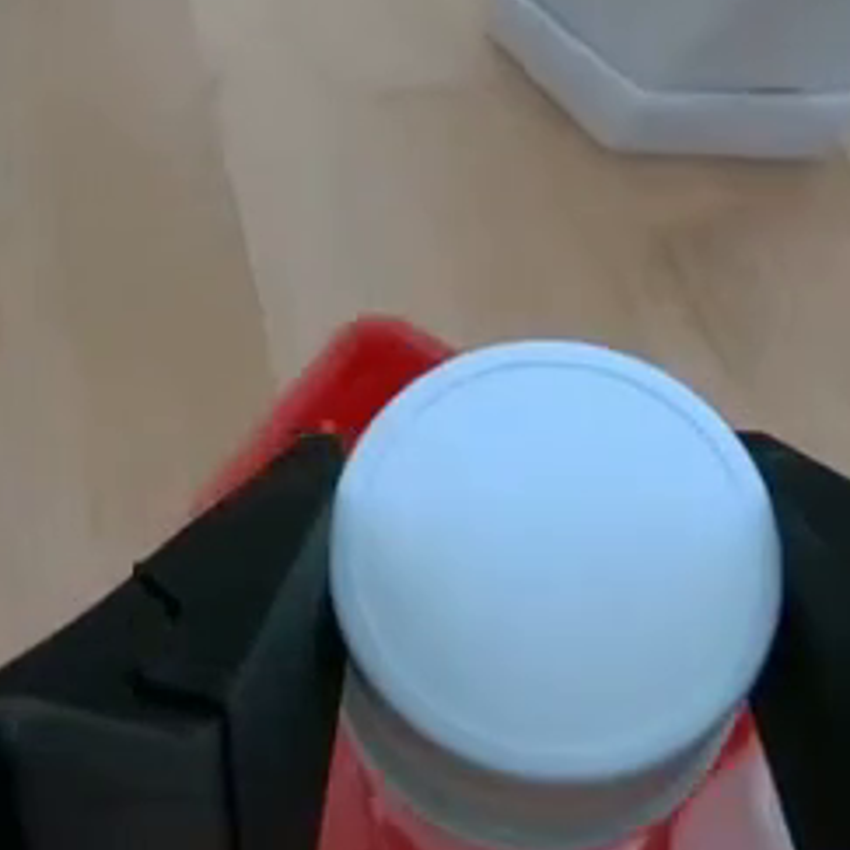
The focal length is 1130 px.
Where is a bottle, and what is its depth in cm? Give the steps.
Position in the image: (547, 529)
Edge pixels: (340, 621), (770, 638)
Span in the image = √((770 − 340)² + (638 − 621)²) = 430 px
Actual span ≈ 3.1 cm
Distance = focal length × actual span ÷ span in the image = 1130 × 3.1 ÷ 430 = 8.1 cm
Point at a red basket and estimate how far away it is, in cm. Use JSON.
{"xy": [379, 355], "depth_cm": 21.4}
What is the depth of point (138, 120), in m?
0.327
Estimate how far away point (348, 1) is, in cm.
37.4
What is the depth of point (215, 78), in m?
0.342
